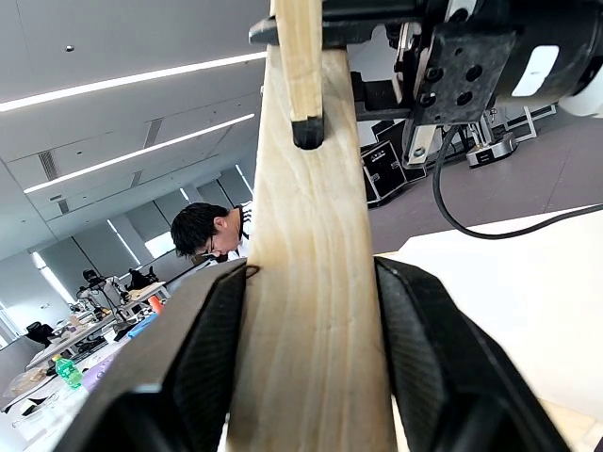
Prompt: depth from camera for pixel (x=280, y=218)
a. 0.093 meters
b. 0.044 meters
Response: a

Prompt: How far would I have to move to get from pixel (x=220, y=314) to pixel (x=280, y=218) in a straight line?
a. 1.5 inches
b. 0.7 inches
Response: a

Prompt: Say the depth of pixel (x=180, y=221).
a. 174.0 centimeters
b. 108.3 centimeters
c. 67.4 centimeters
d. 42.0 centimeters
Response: b

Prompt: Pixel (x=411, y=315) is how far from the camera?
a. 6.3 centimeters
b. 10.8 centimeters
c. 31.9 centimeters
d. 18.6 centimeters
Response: a

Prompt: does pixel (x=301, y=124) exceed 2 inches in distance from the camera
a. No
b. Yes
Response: b

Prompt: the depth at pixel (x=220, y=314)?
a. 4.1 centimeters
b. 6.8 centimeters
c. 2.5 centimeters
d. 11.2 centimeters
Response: b

